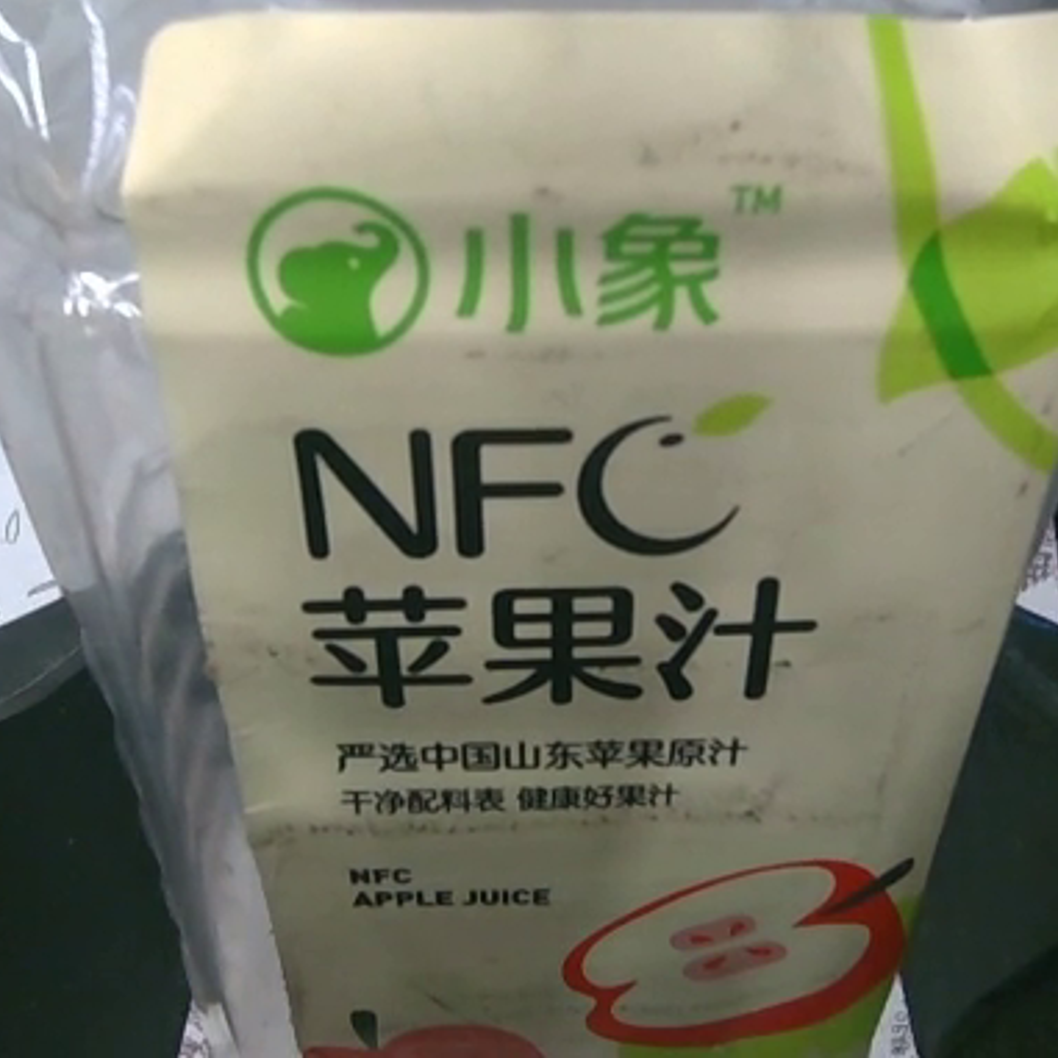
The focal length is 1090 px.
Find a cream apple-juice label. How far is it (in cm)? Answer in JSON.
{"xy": [620, 362], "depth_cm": 5.6}
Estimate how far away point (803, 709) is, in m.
0.070
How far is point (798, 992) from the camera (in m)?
0.090
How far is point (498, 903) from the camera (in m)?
0.079
